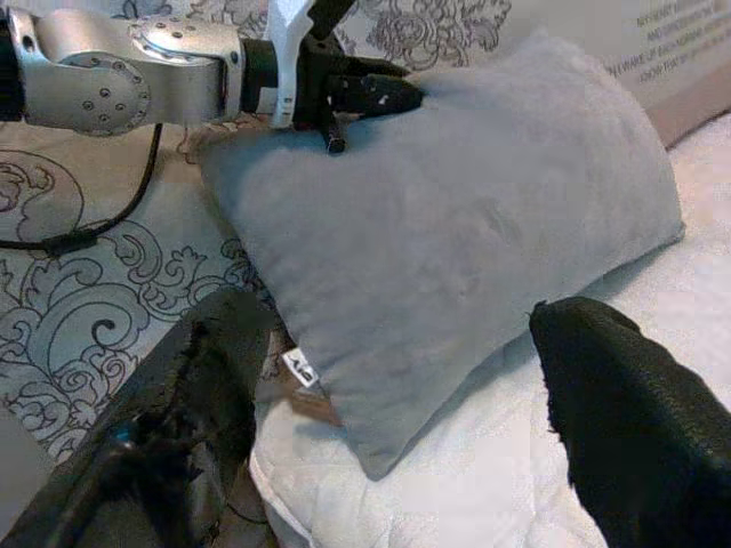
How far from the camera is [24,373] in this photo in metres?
0.308

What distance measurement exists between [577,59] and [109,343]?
429 millimetres

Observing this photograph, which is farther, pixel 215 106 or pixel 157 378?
pixel 215 106

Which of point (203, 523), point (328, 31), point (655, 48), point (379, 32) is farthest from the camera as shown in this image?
point (655, 48)

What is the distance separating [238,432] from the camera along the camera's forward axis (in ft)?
0.258

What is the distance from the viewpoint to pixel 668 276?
0.414 metres

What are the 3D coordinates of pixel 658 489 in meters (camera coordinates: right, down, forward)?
(0.040, 0.029, 0.063)

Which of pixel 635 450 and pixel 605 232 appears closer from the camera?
pixel 635 450

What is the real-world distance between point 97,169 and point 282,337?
0.185m

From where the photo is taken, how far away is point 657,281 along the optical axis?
411 mm

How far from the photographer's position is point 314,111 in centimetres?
32.7

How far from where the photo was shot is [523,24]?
1.598 feet

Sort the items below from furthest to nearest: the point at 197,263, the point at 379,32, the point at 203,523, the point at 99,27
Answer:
the point at 379,32 > the point at 197,263 > the point at 99,27 > the point at 203,523

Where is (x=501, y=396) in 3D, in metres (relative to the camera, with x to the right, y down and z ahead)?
(0.100, 0.089, 0.340)

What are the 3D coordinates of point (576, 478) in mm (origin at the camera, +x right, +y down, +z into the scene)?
(37, 36, 83)

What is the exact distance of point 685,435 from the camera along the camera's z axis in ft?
0.197

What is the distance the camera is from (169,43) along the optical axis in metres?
0.265

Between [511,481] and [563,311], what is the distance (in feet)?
0.758

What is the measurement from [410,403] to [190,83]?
0.237 metres

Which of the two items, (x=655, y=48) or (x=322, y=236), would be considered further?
(x=655, y=48)

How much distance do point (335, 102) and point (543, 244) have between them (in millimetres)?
175

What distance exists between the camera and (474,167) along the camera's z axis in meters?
0.322

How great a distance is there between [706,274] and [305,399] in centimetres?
36.0
